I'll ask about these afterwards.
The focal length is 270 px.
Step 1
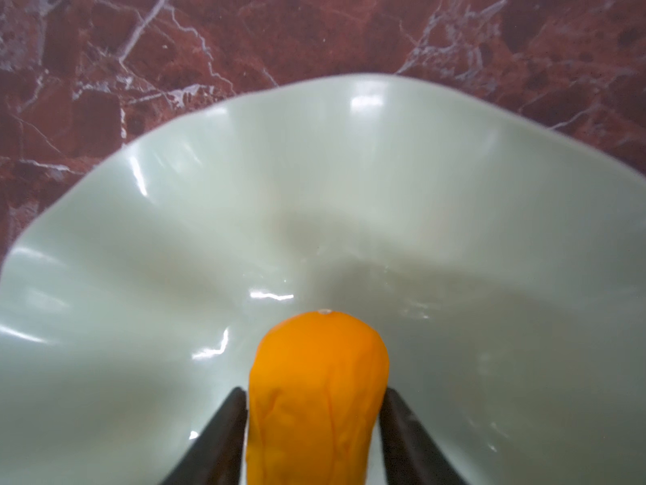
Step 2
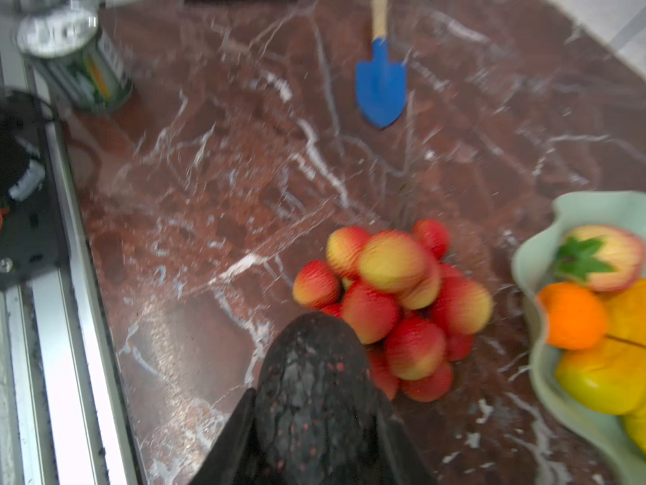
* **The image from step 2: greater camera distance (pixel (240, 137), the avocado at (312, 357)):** Pixel (240, 137)
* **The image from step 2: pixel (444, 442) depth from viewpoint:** 21.1 centimetres
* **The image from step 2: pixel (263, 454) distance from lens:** 6.5 centimetres
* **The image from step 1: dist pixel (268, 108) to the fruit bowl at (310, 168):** 2.0 centimetres
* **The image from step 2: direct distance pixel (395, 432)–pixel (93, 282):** 26.6 centimetres
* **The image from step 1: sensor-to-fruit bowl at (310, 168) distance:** 8.4 centimetres
